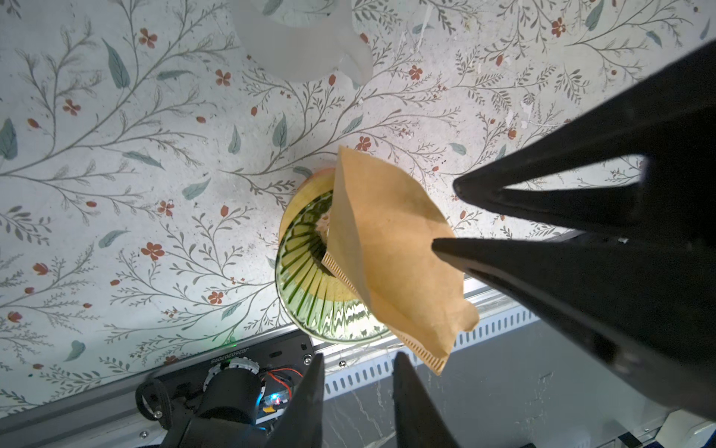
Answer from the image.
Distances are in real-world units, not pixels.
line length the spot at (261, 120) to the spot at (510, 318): 432 mm.
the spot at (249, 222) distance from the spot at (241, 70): 139 mm.
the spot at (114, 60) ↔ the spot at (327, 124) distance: 187 mm.
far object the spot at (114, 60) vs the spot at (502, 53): The spot at (502, 53).
